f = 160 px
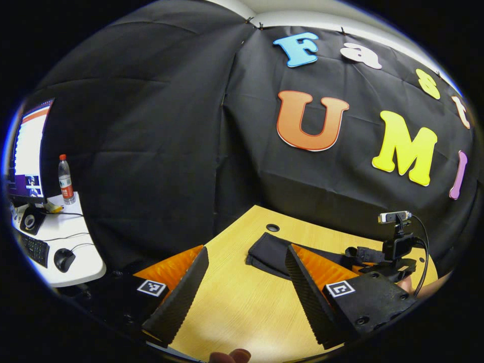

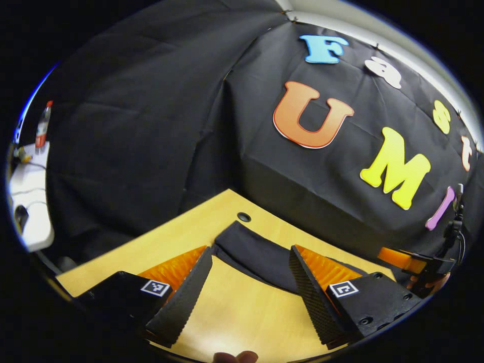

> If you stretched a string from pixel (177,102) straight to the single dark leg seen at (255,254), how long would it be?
Approximately 0.659 m
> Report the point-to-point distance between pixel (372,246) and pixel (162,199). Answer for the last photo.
Approximately 1.025 m
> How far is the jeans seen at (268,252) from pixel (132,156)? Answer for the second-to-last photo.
Approximately 0.655 m
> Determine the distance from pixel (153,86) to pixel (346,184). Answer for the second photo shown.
Approximately 0.847 m
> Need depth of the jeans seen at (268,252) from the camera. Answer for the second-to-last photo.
Approximately 0.401 m
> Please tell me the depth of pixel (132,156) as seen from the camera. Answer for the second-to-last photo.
Approximately 0.563 m
